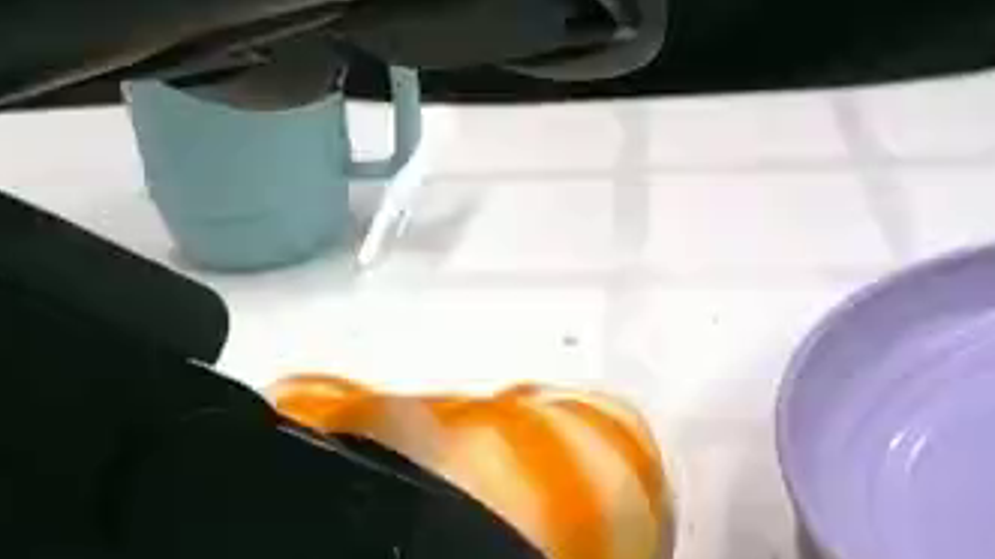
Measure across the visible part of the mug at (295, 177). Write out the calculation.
True size ≈ 9.4 cm
Edge pixels: (141, 176), (391, 179)
Size in pixels = sqrt((391 - 141)^2 + (179 - 176)^2) = 250 px
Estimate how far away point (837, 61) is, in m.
0.754
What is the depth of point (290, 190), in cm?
40.8
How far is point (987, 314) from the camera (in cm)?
31.0
